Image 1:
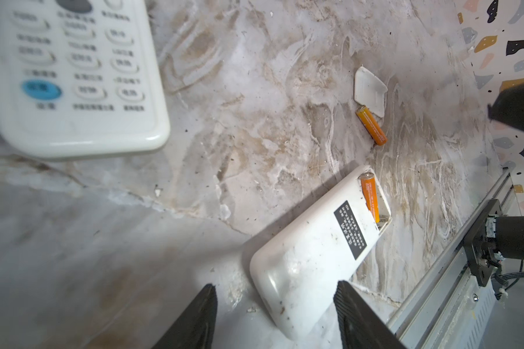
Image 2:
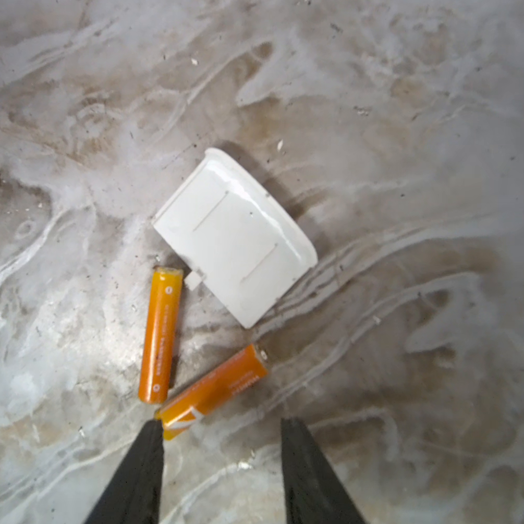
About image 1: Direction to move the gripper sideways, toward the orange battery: right.
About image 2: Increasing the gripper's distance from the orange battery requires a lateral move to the right.
